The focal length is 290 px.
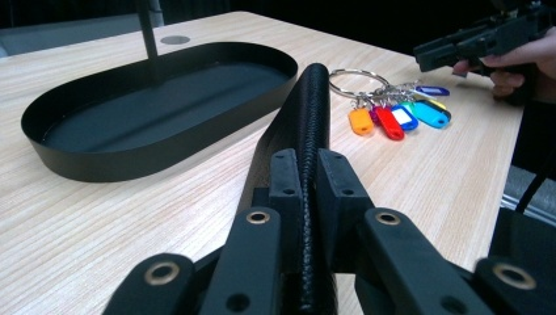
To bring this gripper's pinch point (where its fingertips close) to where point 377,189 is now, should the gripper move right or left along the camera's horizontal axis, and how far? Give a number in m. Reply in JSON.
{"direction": "right", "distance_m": 0.074}

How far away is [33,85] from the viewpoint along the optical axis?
342mm

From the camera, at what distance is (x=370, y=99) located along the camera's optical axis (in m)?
0.349

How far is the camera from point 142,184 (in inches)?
9.01

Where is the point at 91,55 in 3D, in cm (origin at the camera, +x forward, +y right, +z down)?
(42.5, -28.2, -15.3)

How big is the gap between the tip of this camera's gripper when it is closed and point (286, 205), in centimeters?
3.6

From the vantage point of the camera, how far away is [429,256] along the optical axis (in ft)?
0.191

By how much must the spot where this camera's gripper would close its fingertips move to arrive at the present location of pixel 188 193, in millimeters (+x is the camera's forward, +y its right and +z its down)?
(111, -81, 21)

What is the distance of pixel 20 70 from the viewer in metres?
0.372

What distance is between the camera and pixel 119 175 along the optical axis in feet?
0.738

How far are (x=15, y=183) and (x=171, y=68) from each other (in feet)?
0.697

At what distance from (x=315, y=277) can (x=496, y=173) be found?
0.266m

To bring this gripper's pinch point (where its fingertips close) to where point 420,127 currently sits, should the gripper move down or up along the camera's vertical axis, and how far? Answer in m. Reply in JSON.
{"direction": "up", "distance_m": 0.041}

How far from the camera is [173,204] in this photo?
0.706 ft

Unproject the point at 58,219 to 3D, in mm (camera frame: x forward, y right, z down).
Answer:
(197, -154, 43)

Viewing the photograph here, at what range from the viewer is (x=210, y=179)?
9.38 inches

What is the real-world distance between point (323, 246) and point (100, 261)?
156 millimetres

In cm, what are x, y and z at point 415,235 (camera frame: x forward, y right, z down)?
(6.5, 3.1, 1.8)

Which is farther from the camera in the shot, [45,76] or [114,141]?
[45,76]

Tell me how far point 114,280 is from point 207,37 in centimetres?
46.4

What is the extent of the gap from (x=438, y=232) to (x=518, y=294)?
180 millimetres

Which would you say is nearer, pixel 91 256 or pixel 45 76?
pixel 91 256

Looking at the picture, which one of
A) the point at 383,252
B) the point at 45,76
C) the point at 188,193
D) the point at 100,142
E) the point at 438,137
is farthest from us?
the point at 45,76

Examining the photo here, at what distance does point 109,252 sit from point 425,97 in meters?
0.357

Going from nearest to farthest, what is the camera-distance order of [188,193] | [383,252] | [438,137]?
[383,252] → [188,193] → [438,137]

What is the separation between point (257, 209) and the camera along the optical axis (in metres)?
0.074
